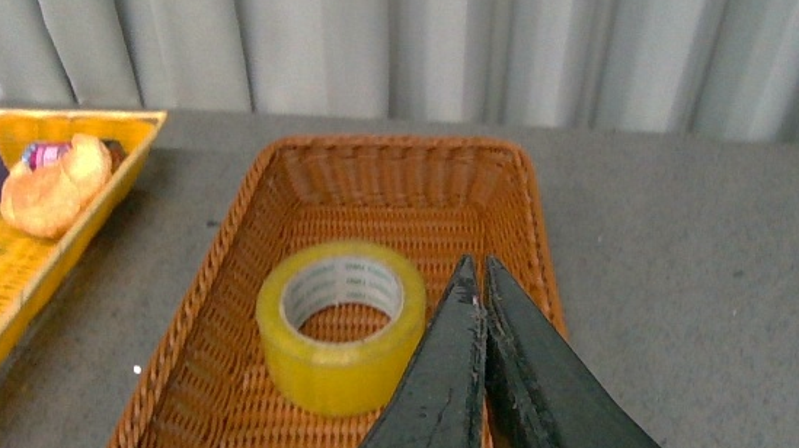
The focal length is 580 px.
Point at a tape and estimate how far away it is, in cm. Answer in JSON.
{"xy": [348, 378], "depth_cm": 34.2}
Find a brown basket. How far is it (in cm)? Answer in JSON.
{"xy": [438, 198], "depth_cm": 54.6}
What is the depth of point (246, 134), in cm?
68.5
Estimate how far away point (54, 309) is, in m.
0.45
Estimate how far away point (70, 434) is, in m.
0.36
